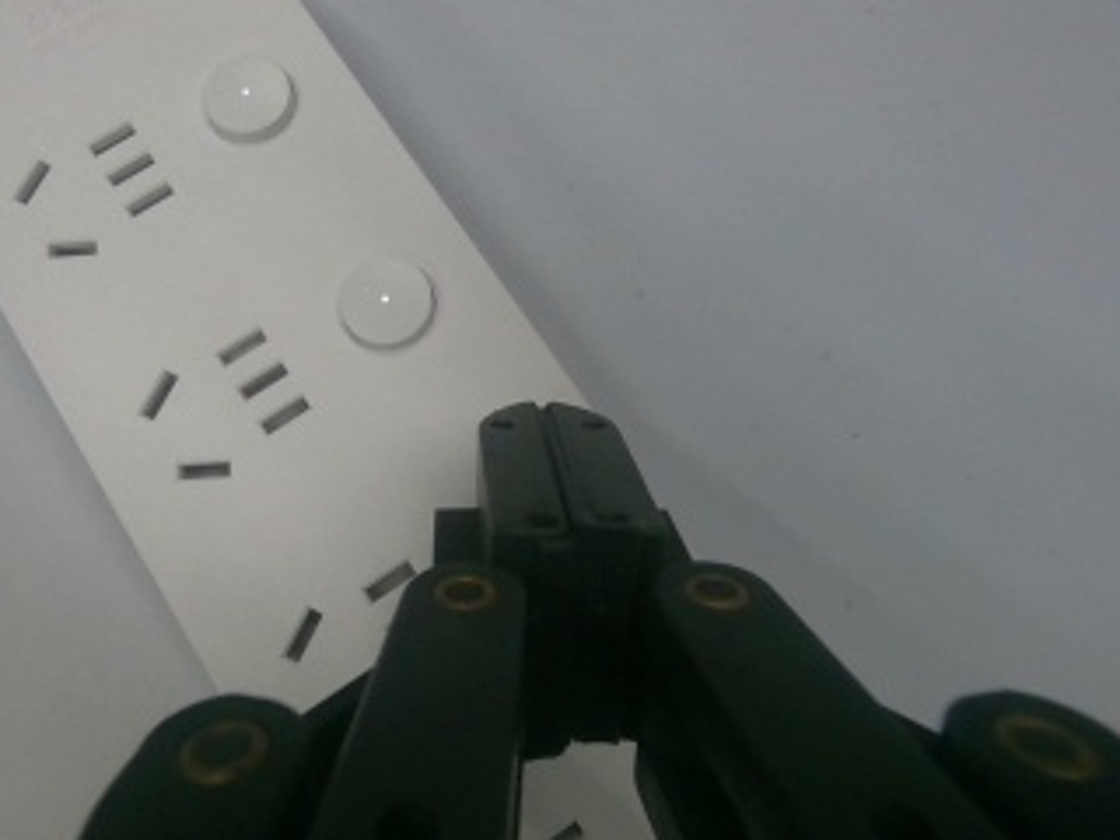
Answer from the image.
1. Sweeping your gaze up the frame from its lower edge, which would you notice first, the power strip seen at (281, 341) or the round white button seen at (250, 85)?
the power strip
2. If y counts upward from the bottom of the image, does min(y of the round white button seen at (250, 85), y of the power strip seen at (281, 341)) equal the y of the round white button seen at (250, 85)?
no
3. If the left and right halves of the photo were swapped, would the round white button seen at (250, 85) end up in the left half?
no
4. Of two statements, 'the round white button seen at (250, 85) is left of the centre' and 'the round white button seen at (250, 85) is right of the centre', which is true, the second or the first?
the first
